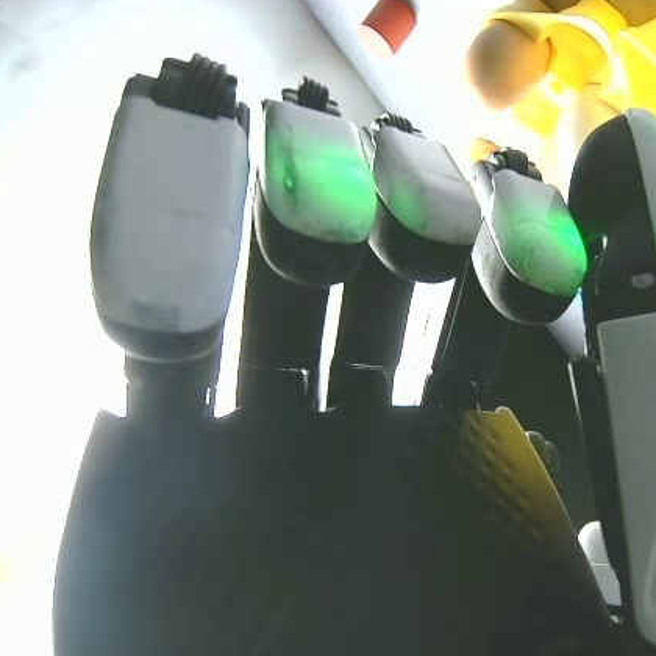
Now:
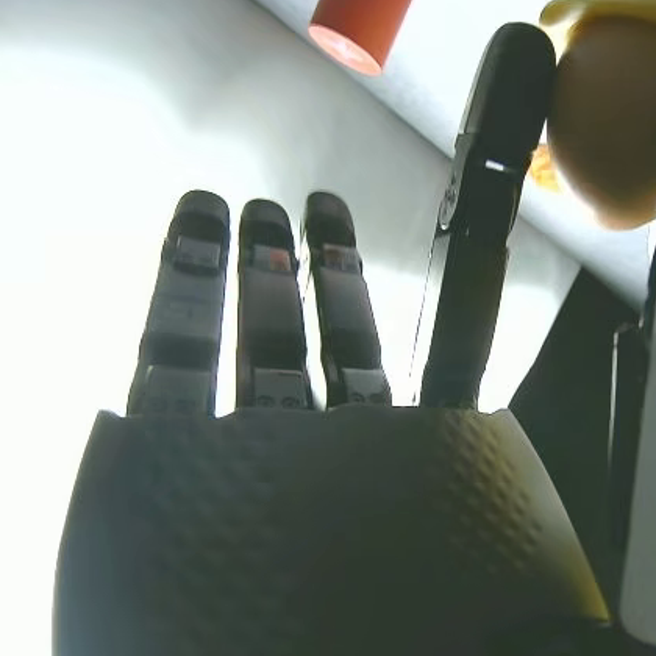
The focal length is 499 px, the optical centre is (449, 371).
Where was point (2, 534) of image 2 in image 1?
[46, 315]
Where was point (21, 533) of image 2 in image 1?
[59, 319]
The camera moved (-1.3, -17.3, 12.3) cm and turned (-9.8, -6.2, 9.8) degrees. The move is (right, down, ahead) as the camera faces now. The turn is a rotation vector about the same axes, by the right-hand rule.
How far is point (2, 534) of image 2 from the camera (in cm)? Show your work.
Match in image 1: (46, 315)
Lens distortion: too large to triangulate
Estimated depth ≈ 31.4 cm
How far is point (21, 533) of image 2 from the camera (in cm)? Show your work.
Match in image 1: (59, 319)
Lens distortion: too large to triangulate
Estimated depth ≈ 32.0 cm
